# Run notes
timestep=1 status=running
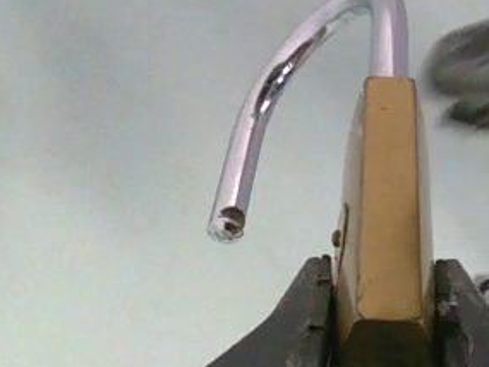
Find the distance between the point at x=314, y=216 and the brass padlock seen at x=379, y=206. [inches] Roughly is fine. 14 inches
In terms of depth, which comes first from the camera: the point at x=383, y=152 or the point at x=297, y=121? The point at x=383, y=152
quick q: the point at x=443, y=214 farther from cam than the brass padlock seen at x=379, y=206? Yes
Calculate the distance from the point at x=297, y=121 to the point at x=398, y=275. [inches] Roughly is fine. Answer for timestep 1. 16 inches
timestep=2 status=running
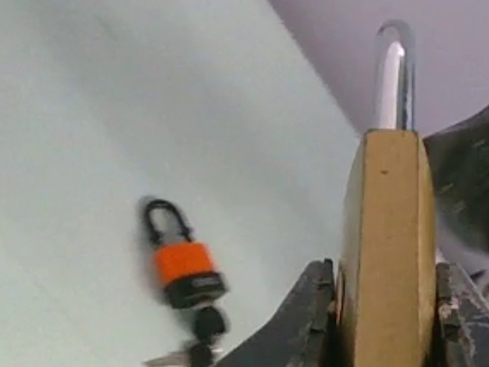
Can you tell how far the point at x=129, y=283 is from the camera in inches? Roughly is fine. 21 inches
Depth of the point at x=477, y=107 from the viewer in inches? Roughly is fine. 31 inches
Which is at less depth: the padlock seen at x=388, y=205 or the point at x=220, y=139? The padlock seen at x=388, y=205
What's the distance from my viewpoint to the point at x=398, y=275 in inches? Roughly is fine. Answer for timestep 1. 4 inches
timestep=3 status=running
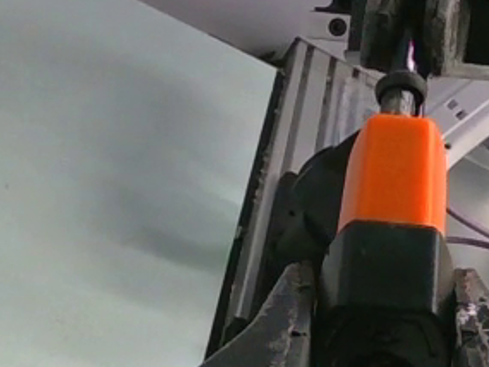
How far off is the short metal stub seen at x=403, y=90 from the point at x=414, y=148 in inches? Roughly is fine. 1 inch
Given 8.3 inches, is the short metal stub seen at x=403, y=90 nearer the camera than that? Yes
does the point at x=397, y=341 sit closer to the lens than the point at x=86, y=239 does Yes
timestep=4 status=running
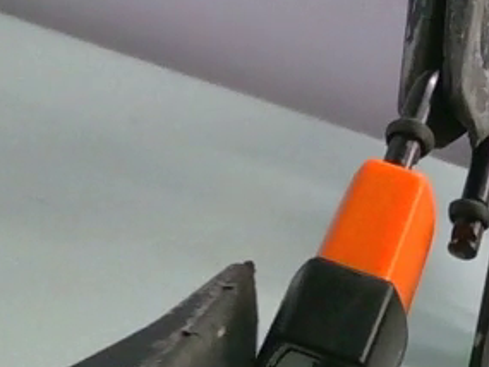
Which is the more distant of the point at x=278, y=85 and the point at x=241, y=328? The point at x=278, y=85
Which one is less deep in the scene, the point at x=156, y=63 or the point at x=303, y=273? The point at x=303, y=273
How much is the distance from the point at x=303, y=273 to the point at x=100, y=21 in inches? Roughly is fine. 33 inches
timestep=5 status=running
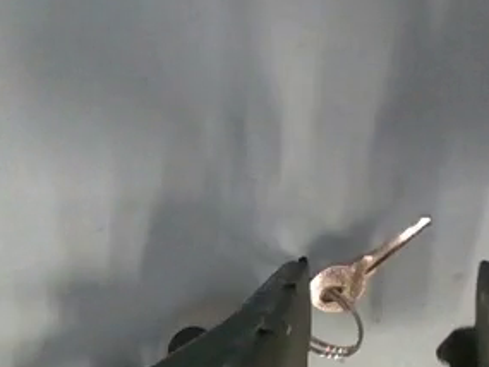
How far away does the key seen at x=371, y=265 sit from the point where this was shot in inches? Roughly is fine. 7 inches
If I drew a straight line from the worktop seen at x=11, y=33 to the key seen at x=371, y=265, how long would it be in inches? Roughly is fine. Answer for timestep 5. 4 inches
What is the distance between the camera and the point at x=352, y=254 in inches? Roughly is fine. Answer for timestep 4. 5 inches
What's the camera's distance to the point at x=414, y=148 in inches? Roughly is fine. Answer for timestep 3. 5 inches
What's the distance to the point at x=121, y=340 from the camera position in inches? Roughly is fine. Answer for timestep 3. 21 inches
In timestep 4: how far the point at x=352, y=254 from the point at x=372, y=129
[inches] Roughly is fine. 30 inches
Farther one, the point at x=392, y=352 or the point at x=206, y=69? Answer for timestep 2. The point at x=206, y=69
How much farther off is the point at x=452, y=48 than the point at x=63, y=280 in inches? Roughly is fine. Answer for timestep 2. 11 inches
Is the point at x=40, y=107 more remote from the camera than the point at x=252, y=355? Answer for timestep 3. Yes
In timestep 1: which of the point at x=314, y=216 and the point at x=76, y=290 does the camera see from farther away The point at x=314, y=216
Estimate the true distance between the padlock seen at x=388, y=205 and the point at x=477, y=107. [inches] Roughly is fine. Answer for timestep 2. 28 inches
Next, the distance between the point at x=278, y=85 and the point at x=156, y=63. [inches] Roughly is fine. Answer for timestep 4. 5 inches
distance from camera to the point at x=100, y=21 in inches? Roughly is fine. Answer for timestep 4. 37 inches
